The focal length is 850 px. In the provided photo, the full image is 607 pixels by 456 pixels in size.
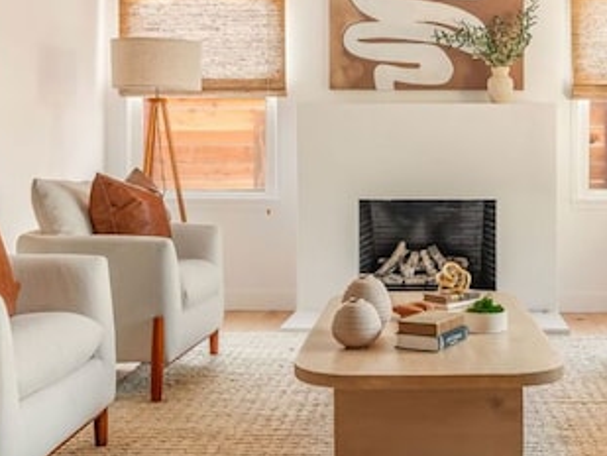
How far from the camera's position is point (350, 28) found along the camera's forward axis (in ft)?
17.4

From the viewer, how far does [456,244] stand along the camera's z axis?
16.8 ft

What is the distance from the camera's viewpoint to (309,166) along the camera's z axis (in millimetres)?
5173

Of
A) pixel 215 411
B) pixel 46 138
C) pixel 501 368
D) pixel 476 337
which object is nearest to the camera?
pixel 501 368

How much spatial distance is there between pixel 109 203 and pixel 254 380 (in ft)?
3.31

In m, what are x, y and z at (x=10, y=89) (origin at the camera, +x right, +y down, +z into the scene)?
(-1.47, -0.71, 4.54)

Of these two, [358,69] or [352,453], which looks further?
[358,69]

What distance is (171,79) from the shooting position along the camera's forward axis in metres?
4.87

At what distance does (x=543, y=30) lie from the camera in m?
5.16

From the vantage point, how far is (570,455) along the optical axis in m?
2.76

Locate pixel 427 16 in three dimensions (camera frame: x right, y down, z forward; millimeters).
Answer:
(774, -1329, 5233)

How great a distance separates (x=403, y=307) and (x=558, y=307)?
2658mm

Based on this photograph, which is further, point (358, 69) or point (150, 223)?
point (358, 69)

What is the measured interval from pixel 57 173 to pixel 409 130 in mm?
2021

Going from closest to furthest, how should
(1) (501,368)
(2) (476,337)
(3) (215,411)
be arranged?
(1) (501,368)
(2) (476,337)
(3) (215,411)

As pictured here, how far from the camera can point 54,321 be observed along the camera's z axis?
273 centimetres

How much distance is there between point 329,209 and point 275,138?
0.67 meters

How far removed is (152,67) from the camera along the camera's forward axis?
484cm

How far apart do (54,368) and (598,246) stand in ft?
12.3

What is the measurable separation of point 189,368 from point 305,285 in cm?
128

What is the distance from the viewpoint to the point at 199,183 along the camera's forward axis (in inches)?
223

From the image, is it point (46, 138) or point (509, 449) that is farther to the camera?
point (46, 138)

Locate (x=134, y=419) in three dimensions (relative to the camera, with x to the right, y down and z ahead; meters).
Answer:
(-0.61, 0.70, 3.36)
